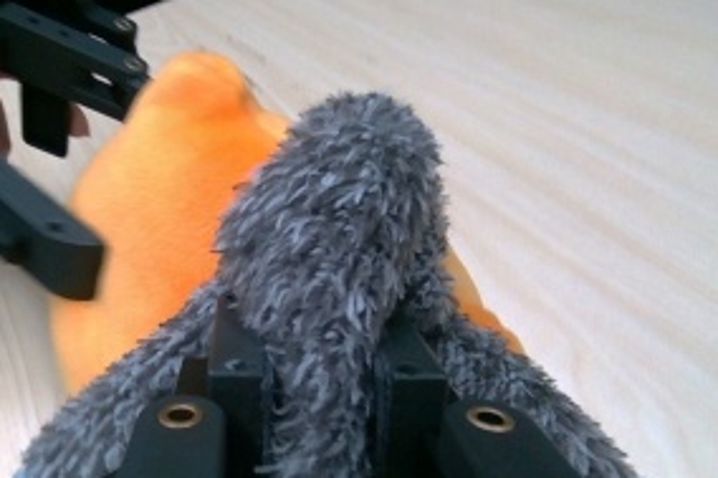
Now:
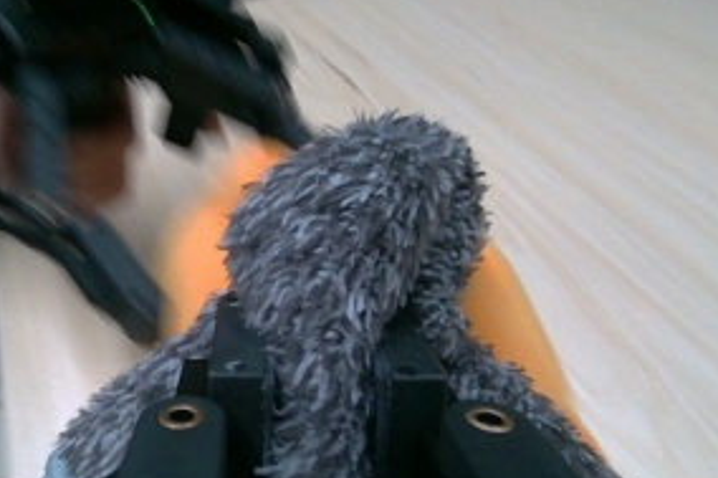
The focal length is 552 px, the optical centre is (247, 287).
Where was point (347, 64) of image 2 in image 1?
[246, 65]
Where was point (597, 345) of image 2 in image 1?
[514, 309]
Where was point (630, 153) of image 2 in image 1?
[527, 115]
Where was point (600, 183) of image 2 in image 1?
[501, 148]
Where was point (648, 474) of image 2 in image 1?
hidden
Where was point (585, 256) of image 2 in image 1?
[494, 222]
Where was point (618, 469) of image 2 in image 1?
hidden
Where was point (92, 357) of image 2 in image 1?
out of view
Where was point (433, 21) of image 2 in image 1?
[328, 13]
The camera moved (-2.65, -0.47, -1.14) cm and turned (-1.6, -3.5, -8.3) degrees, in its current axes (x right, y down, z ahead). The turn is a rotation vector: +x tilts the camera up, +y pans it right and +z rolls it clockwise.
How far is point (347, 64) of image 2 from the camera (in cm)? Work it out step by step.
Match in image 1: (246, 65)
Lens distortion: small
Corrected for the turn = (246, 65) rotated by (1.6, 3.5, 8.3) degrees = (314, 51)
Shift in x = 314 - 347 = -33 px
Pixels from centre = 314 - 247 = 67 px
Depth = (focal length * move right - pixels from centre * move ahead) / shift = (552 * (-2.65) - 67 * (-1.14)) / (-33) = (-1462.8 - (-76.38)) / (-33) = -1386.42 / (-33) = 42.0 cm
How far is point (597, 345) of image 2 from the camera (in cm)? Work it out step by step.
Match in image 1: (514, 309)
Lens distortion: small
Corrected for the turn = (514, 309) rotated by (1.6, 3.5, 8.3) degrees = (551, 336)
Shift in x = 551 - 597 = -46 px
Pixels from centre = 551 - 247 = 304 px
Depth = (focal length * move right - pixels from centre * move ahead) / shift = (552 * (-2.65) - 304 * (-1.14)) / (-46) = (-1462.8 - (-346.56)) / (-46) = -1116.24 / (-46) = 24.3 cm
